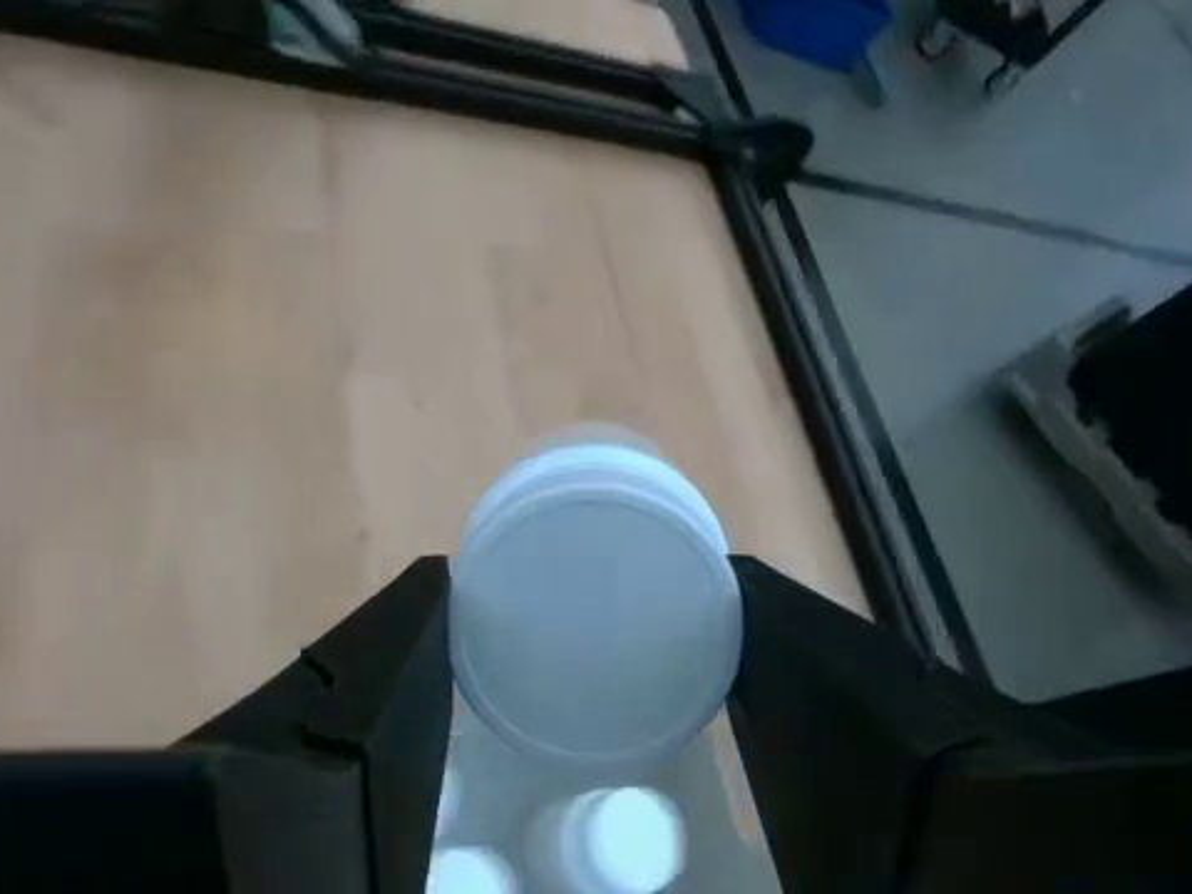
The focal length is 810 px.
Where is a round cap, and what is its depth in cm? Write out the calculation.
Location: (594, 604)
Endpoints: (596, 445), (596, 763)
Apparent span = 763 - 445 = 318 px
True span ~ 3.8 cm
Depth = focal length * true span / apparent span = 810 * 3.8 / 318 = 9.7 cm
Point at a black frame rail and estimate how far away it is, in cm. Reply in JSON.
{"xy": [413, 60], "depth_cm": 49.4}
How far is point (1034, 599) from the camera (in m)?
1.740
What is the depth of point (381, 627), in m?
0.081
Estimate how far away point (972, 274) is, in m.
2.238
